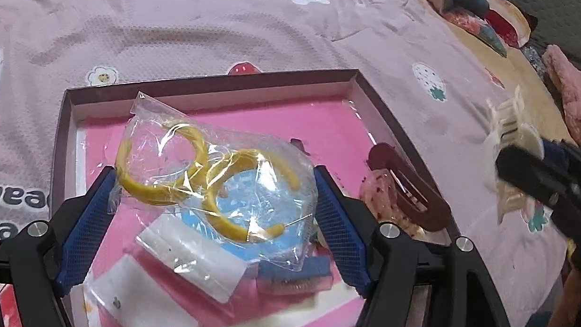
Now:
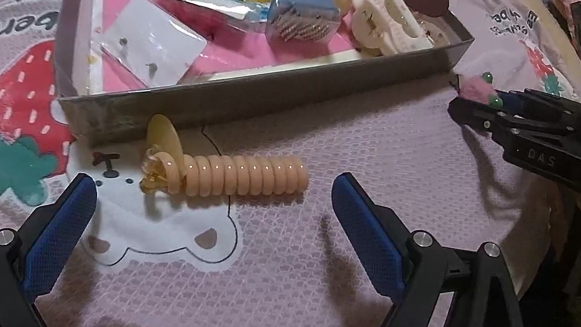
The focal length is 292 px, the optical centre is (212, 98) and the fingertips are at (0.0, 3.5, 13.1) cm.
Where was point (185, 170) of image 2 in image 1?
out of view
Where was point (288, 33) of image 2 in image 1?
[279, 286]
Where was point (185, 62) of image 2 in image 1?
out of view
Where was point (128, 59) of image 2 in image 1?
[123, 320]
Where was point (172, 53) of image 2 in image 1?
[165, 326]
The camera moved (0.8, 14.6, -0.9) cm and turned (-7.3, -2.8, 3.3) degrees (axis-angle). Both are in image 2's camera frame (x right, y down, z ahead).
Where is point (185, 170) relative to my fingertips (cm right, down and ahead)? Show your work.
Match in image 1: out of view, so can't triangulate
Depth by eye ≈ 11.6 cm
Right of the camera = (x - centre x) * depth / focal length = (185 - 212) * 11.6 / 292 = -1.1 cm
Down from the camera = (y - centre y) * depth / focal length = (170 - 98) * 11.6 / 292 = 2.9 cm
From the fingertips = (right, down, depth) - fingertips = (-1.1, 2.9, 11.6) - (0.0, 3.5, 13.1) = (-1.1, -0.6, -1.5) cm
Between the fingers? yes
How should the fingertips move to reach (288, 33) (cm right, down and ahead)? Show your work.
Match in image 1: (279, 286)
Lens distortion: too large to triangulate
Depth by eye ≈ 18.4 cm
Right of the camera ≈ 5.1 cm
Down from the camera ≈ -4.3 cm
From the fingertips = (right, down, depth) - fingertips = (5.1, -4.3, 18.4) - (0.0, 3.5, 13.1) = (5.1, -7.8, 5.3) cm
Between the fingers? no
